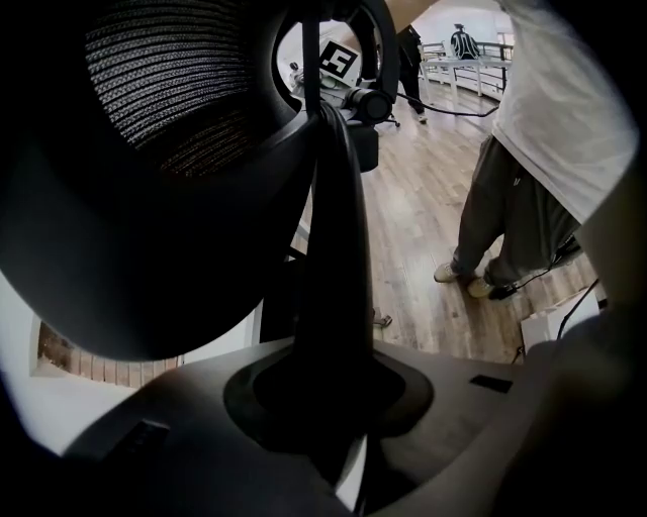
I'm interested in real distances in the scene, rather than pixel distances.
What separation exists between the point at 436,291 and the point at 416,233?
1.459ft

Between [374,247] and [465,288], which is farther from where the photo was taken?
[374,247]

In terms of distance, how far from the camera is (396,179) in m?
1.32

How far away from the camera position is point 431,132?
136.0cm

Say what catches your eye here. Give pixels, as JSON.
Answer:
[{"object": "mesh", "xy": [153, 71]}]

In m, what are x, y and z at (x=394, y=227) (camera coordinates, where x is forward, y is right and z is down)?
(1.134, 0.553, -0.248)

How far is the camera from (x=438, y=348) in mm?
677

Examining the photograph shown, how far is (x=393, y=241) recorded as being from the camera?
3.582ft

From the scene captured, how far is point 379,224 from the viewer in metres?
1.21

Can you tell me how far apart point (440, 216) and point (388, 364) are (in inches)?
51.15

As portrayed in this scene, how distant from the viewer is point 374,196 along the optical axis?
1.37 meters

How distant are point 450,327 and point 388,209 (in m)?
1.00

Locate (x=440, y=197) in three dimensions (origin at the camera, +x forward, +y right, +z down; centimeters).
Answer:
(102.9, 94.9, -50.7)

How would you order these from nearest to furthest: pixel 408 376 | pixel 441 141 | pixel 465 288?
pixel 408 376
pixel 465 288
pixel 441 141

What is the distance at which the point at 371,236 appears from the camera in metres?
1.21

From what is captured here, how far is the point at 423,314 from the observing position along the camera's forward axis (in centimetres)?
80.2

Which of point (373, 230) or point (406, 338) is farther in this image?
point (373, 230)

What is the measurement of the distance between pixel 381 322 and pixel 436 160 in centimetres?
163.7
